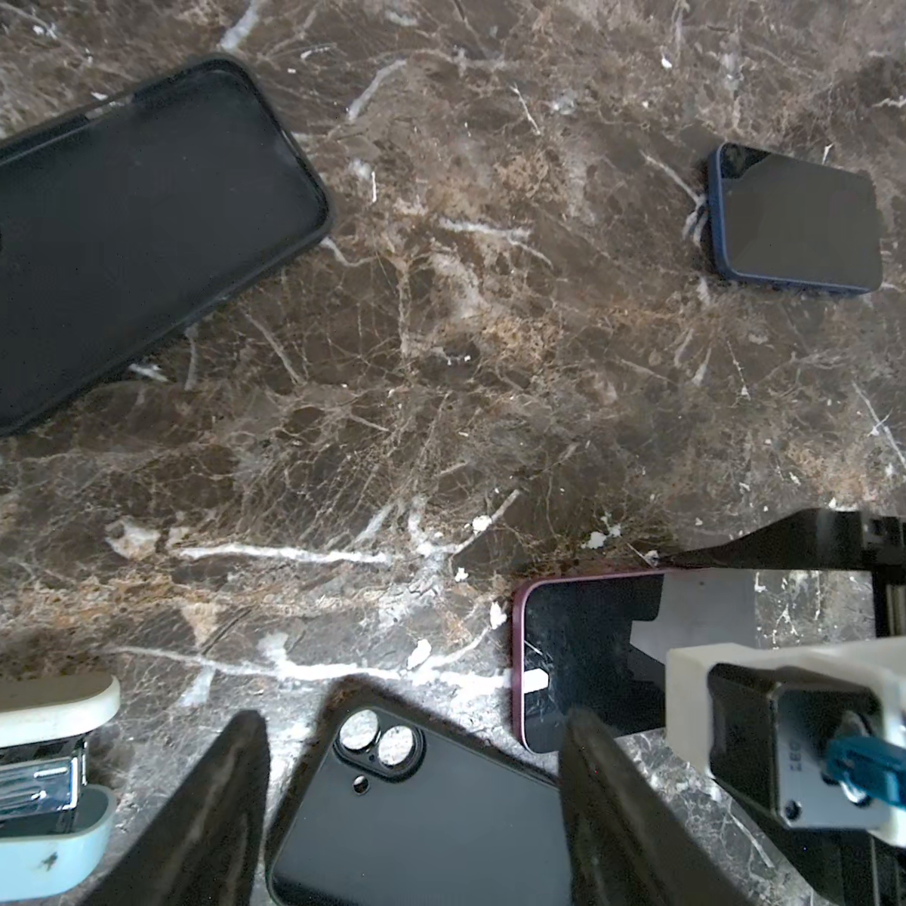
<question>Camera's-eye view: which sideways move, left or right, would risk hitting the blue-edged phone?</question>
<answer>right</answer>
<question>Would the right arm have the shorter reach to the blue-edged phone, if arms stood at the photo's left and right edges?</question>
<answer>yes</answer>
